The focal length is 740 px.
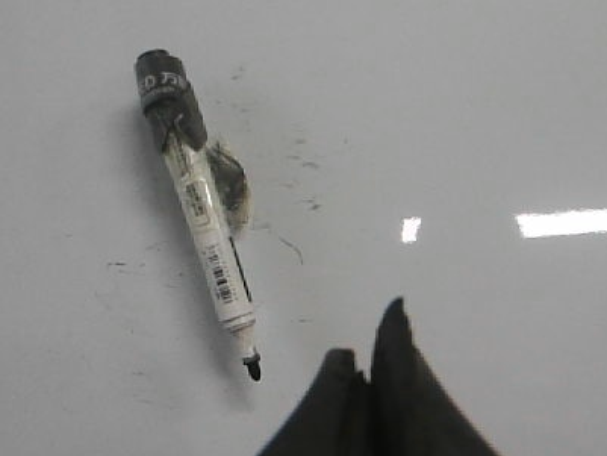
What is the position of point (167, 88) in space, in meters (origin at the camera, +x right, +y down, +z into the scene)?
(-0.054, -0.056, 0.304)

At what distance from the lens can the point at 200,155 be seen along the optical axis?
0.307 metres

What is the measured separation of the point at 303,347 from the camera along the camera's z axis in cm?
32.3

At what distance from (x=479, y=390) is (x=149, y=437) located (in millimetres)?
143

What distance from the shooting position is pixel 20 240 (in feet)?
1.095

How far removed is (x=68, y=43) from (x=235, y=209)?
0.106 metres

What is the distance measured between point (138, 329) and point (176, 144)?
83 millimetres

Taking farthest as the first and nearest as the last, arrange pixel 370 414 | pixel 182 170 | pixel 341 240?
pixel 341 240, pixel 182 170, pixel 370 414

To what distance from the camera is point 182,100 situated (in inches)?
12.04

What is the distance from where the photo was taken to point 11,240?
334 mm

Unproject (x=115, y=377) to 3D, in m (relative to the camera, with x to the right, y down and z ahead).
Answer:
(-0.079, 0.064, 0.327)

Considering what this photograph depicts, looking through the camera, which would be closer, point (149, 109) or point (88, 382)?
point (149, 109)

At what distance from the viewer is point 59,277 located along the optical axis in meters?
0.332

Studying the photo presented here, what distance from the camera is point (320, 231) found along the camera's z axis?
0.327m

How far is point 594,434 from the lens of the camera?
12.32 inches

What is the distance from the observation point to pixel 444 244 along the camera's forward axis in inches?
12.70

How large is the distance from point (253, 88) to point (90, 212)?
3.50 inches

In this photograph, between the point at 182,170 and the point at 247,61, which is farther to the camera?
the point at 247,61

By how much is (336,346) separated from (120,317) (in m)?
0.094

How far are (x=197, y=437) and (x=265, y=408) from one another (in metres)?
0.031

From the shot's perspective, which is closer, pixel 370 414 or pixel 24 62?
pixel 370 414

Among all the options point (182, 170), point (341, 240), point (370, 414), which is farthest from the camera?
point (341, 240)

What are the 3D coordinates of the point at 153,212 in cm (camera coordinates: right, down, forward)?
(-6.5, -0.7, 33.1)
